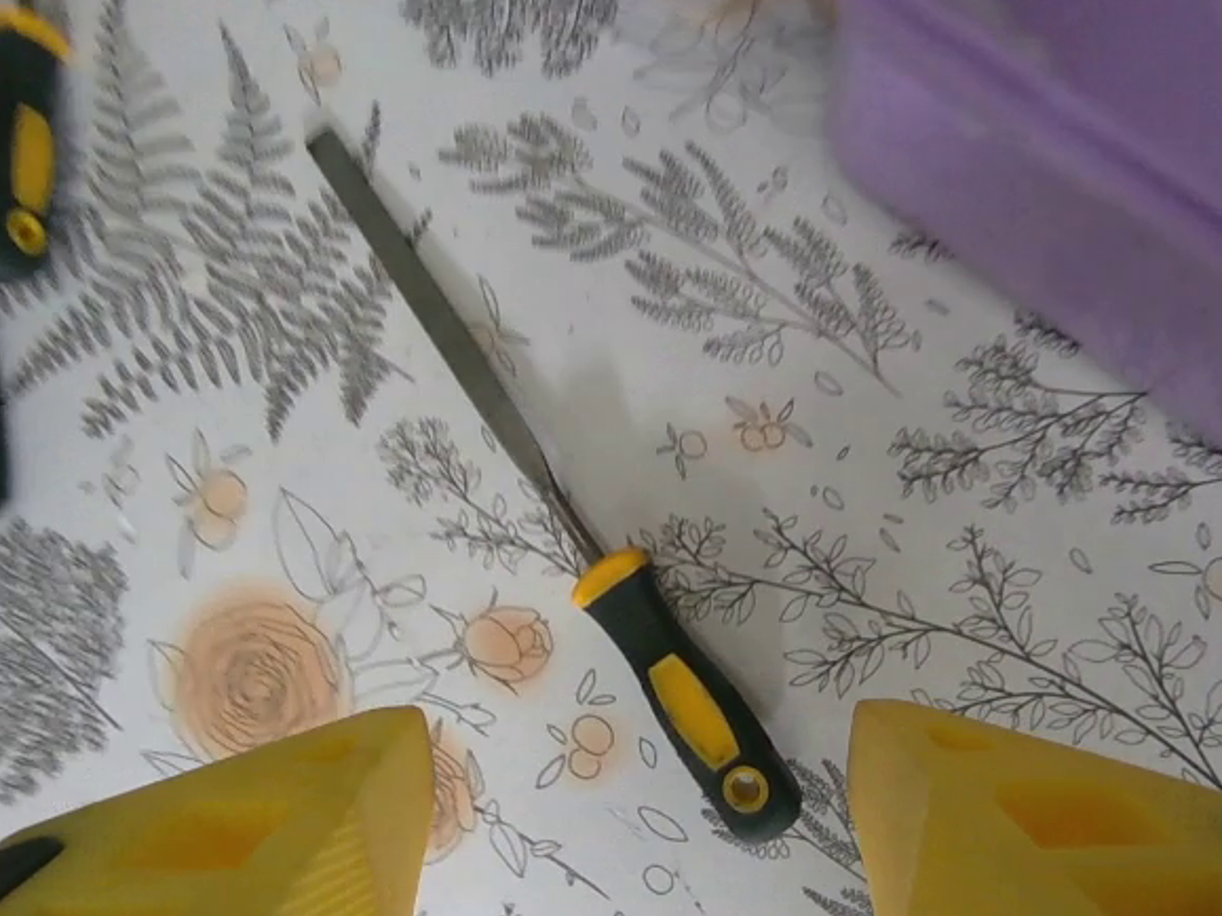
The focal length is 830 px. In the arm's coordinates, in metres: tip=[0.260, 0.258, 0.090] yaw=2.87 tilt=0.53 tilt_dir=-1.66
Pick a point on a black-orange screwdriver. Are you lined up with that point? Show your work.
Black-orange screwdriver: pixel (7, 150)
Spot straight below the gripper: (673, 643)
Offset right in the image ~ -0.143 m
Offset up in the image ~ 0.107 m
Image right, in the arm's axes = (cos(yaw), sin(yaw)) = (cos(2.87), sin(2.87)) = (-0.963, 0.268)
Image up, in the arm's axes = (-sin(yaw), cos(yaw)) = (-0.268, -0.963)
Move = offset right * image right + offset up * image up = -0.143 * (-0.963, 0.268) + 0.107 * (-0.268, -0.963) = (0.109, -0.141) m
Target = tip + move = (0.260, 0.258) + (0.109, -0.141) = (0.369, 0.117) m
Distance to move = sqrt(0.109**2 + (-0.141)**2) = 0.178 m
Lined up (within 0.02 m)? 0.178 >= 0.02, so no
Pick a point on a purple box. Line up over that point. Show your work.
Purple box: pixel (1081, 176)
Spot straight below the gripper: (673, 643)
Offset right in the image ~ 0.054 m
Offset up in the image ~ 0.065 m
Image right, in the arm's axes = (cos(yaw), sin(yaw)) = (cos(2.87), sin(2.87)) = (-0.963, 0.268)
Image up, in the arm's axes = (-sin(yaw), cos(yaw)) = (-0.268, -0.963)
Move = offset right * image right + offset up * image up = 0.054 * (-0.963, 0.268) + 0.065 * (-0.268, -0.963) = (-0.069, -0.048) m
Target = tip + move = (0.260, 0.258) + (-0.069, -0.048) = (0.191, 0.210) m
Distance to move = sqrt((-0.069)**2 + (-0.048)**2) = 0.084 m
Lined up before the move (within 0.02 m)? 0.084 >= 0.02, so no
